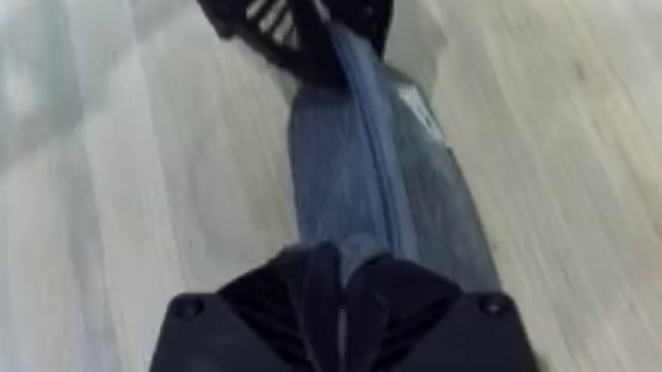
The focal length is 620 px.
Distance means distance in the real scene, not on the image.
Q1. What's the distance between the spot at pixel (38,157) and the spot at pixel (494,206)?
A1. 27.9cm

Q2. What's the distance between the spot at pixel (182,228) and the spot at pixel (383,201)?
A2. 16.1cm

Q3. What's the distance between the spot at pixel (261,360) and the spot at pixel (198,247)?
A3. 22.4cm

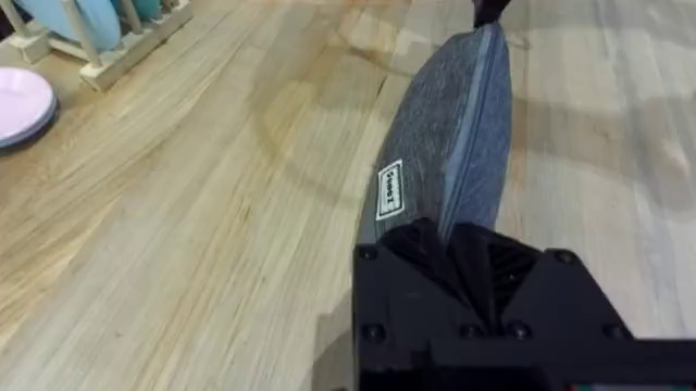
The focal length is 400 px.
Q4. What's the distance between the spot at pixel (50,29) and the spot at pixel (317,95)?
A4. 22.1cm

Q5. What's the distance between the spot at pixel (578,172) and the spot at pixel (278,241)?
A5. 25.2cm

Q6. What's the distance between the spot at pixel (169,319) and the spot at pixel (350,123)?
A6. 19.8cm

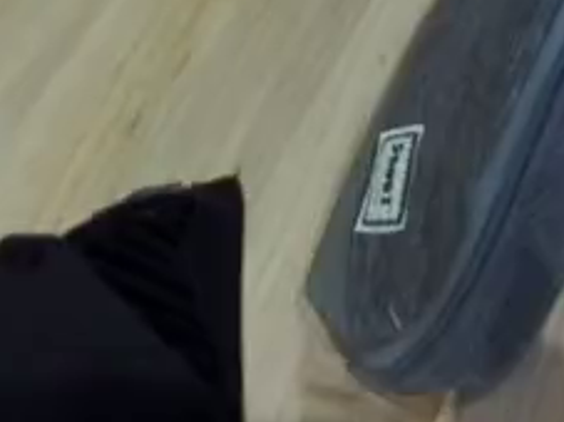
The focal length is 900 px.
Q7. What's the distance between the spot at pixel (431,85) and the spot at pixel (304,376)?
A7. 10.9cm

Q8. What's the distance between the spot at pixel (530,388) and the spot at pixel (535,214)?
A8. 7.9cm

Q9. What's the distance between the spot at pixel (108,68) and the spot at pixel (152,90)?
A9. 2.0cm

